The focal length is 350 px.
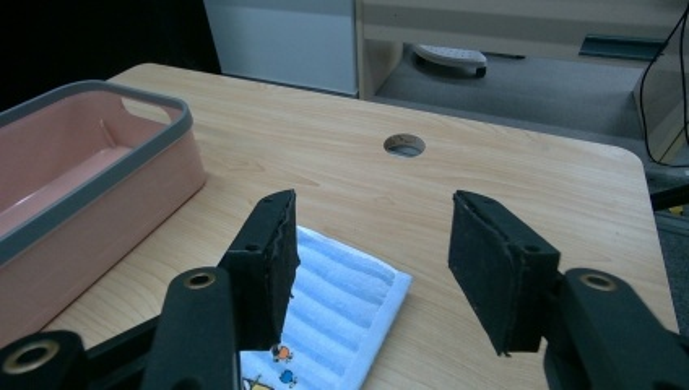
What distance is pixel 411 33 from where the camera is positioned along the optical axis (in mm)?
1358

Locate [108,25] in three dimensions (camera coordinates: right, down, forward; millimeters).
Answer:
(-880, -633, 1307)

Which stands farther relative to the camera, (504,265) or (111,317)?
(111,317)

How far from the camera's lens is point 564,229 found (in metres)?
0.320

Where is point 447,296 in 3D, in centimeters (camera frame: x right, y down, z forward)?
(8.2, 8.0, 27.8)

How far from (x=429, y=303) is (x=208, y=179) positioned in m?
0.274

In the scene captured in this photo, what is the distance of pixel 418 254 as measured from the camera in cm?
30.9

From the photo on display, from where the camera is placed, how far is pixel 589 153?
39.7 centimetres

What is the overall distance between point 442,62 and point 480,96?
11.67 inches

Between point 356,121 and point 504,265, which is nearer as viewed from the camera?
point 504,265

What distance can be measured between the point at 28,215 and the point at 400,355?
1.332 feet

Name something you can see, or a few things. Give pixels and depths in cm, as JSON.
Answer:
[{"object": "bin", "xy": [88, 186], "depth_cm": 26.6}]

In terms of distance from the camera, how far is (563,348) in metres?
0.064

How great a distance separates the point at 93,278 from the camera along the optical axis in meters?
0.300

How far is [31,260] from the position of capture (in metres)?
0.248

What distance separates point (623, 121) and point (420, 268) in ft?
5.374

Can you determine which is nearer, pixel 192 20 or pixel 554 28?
pixel 554 28

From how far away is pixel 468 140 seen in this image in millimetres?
427
